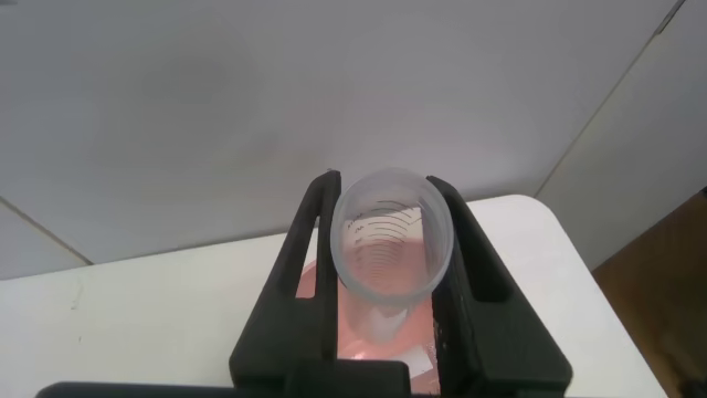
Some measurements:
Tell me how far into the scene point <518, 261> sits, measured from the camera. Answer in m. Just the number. 0.288
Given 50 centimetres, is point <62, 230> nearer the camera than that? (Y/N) Y
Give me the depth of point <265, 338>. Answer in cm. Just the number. 6.8
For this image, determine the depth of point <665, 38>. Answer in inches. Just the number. 8.8
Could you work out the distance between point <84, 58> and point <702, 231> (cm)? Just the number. 157.9
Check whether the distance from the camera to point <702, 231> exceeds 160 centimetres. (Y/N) N
